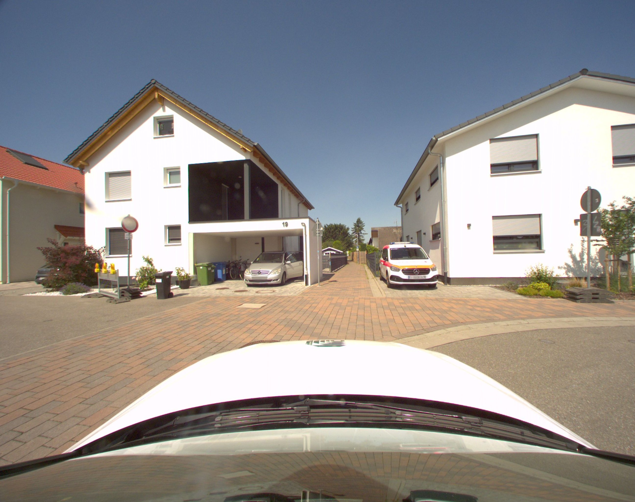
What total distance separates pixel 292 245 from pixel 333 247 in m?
18.8

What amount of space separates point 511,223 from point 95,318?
1367 centimetres

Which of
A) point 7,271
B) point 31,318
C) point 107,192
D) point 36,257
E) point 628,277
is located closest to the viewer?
point 31,318

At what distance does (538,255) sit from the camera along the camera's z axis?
9.02 meters

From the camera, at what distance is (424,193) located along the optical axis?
43.5ft

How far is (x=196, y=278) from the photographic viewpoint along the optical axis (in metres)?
11.7

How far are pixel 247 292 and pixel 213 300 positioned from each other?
146 centimetres

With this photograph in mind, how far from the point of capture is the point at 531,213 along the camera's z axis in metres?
9.14

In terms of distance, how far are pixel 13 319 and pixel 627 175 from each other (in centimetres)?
1954

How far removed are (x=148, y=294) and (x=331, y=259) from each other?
12.1 meters

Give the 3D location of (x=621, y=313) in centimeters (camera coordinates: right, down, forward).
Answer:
(648, 137, 514)

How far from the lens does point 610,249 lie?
7.30 meters

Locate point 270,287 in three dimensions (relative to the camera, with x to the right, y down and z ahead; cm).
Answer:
(-223, 159, 1024)

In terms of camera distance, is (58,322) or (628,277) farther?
(628,277)

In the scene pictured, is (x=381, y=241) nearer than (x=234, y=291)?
No

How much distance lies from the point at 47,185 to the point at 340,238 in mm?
34714

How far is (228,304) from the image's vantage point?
695 cm

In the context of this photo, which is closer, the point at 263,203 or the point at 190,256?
the point at 190,256

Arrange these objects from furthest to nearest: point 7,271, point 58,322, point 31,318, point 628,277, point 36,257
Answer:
point 36,257 > point 7,271 > point 628,277 > point 31,318 > point 58,322

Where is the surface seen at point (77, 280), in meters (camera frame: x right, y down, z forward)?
(-11.52, 1.41, 11.17)

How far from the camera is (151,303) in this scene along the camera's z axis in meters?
7.60

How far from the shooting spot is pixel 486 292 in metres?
7.69

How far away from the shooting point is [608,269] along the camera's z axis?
28.1 feet
